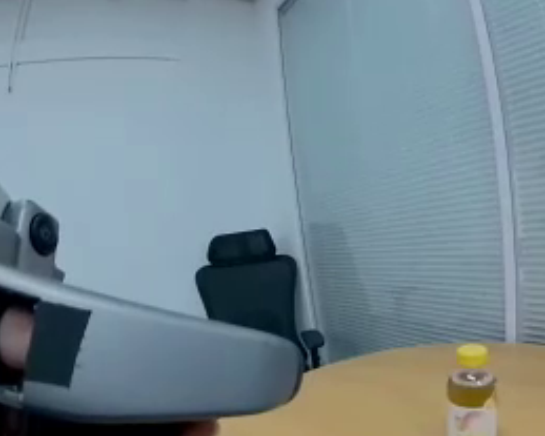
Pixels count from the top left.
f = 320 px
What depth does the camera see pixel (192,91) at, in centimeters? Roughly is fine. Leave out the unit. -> 178
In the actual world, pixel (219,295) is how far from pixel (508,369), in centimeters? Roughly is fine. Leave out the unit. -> 134
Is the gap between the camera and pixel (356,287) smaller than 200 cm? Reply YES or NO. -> YES
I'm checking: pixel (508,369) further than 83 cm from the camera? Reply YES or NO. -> NO
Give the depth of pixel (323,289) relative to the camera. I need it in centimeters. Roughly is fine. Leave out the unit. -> 151
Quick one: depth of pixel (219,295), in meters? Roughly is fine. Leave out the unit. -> 1.60
